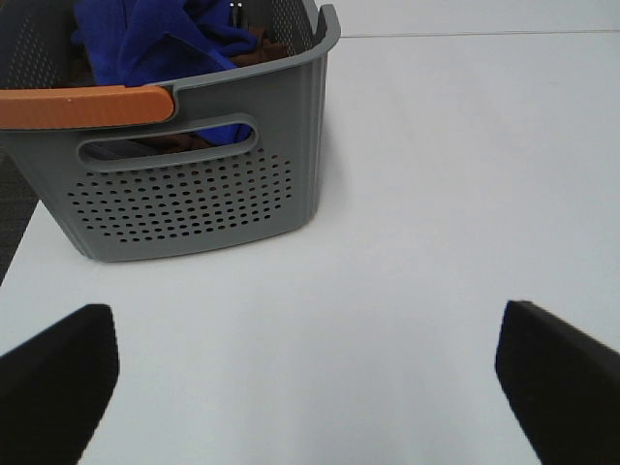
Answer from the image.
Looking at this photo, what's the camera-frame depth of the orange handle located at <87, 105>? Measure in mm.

288

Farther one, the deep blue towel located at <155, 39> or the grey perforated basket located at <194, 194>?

deep blue towel

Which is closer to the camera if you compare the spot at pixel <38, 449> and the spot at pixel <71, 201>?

spot at pixel <38, 449>

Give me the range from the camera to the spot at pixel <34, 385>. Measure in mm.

86

